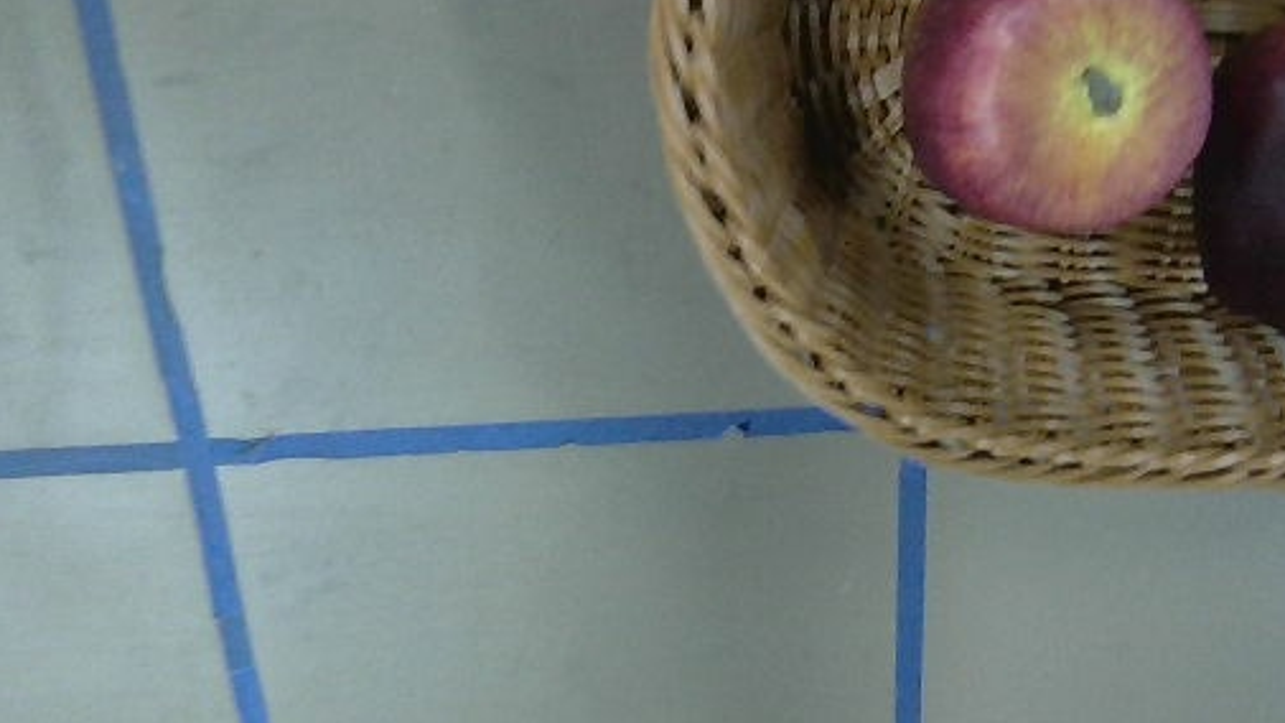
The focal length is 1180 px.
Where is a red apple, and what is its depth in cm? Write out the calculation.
Location: (1059, 52)
Edge pixels: (904, 85), (1209, 85)
Span in the image = 1209 - 904 = 305 px
Real span ≈ 7.3 cm
Depth = focal length · real span / span in the image = 1180 · 7.3 / 305 = 28.2 cm
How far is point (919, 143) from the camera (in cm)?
30.0
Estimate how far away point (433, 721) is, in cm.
42.7
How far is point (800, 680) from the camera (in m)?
0.429
